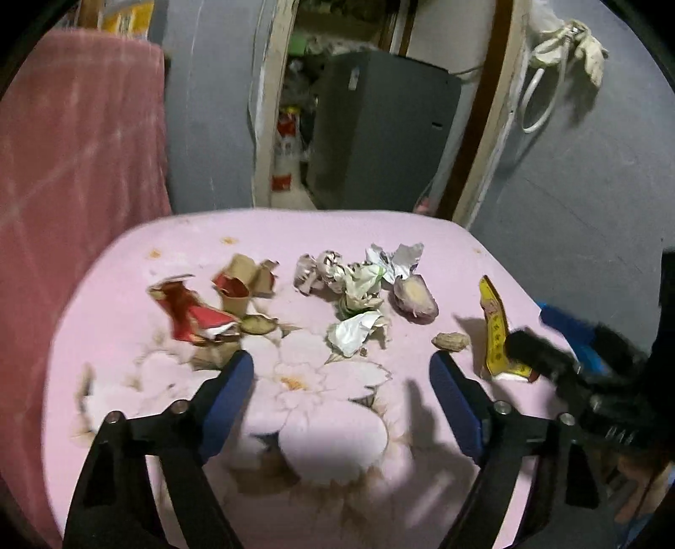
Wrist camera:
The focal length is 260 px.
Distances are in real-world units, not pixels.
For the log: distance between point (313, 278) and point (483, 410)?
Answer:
149 mm
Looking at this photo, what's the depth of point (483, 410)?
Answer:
66 mm
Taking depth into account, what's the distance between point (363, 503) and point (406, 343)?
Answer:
108 mm
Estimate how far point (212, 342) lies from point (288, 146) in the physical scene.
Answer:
1473 mm
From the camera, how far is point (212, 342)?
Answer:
131 mm
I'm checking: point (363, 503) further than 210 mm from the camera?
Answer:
no
